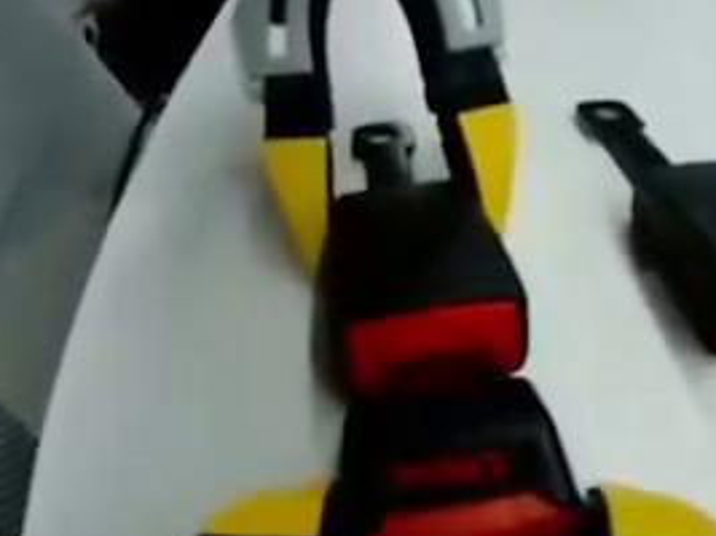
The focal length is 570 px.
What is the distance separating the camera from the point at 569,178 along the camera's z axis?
0.711ft

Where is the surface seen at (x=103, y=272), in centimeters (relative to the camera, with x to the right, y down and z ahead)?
(-10.4, 0.2, 21.3)

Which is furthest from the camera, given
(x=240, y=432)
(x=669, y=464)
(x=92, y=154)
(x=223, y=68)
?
(x=223, y=68)

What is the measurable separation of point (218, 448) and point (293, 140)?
0.316ft

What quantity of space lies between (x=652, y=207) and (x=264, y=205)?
0.150 meters

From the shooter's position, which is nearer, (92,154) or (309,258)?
(309,258)

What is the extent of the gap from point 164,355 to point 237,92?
7.84 inches

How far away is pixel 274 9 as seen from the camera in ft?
0.578

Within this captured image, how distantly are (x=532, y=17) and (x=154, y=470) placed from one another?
37.9 cm

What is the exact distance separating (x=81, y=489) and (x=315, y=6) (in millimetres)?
170

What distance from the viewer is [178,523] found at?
131mm

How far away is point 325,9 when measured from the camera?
18.7 cm

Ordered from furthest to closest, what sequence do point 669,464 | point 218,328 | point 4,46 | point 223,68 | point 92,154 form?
point 223,68 > point 92,154 > point 4,46 > point 218,328 > point 669,464

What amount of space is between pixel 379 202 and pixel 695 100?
205 millimetres

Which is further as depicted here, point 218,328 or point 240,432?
point 218,328

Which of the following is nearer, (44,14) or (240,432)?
(240,432)

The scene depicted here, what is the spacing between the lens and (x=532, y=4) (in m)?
0.395

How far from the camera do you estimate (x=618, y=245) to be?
0.183 metres

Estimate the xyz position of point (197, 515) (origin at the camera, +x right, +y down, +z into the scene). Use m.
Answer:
(-0.043, 0.064, 0.132)

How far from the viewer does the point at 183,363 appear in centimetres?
17.2

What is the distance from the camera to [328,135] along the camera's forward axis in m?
0.180

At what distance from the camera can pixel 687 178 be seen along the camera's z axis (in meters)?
0.163

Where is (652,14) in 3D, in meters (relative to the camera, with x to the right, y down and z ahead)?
(0.224, -0.198, 0.363)
